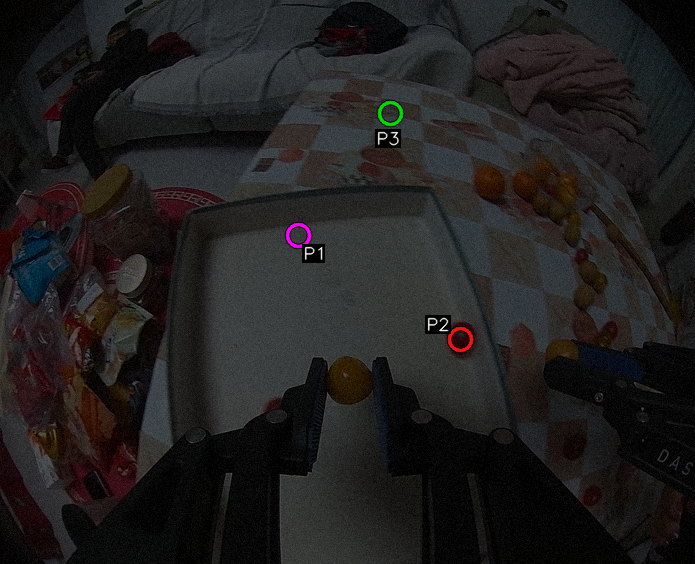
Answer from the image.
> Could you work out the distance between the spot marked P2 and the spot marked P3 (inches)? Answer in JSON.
{"result_in": 13}
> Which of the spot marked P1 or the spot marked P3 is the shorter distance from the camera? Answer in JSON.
{"result": "spot marked P1"}
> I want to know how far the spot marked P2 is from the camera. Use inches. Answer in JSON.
{"result_in": 7}
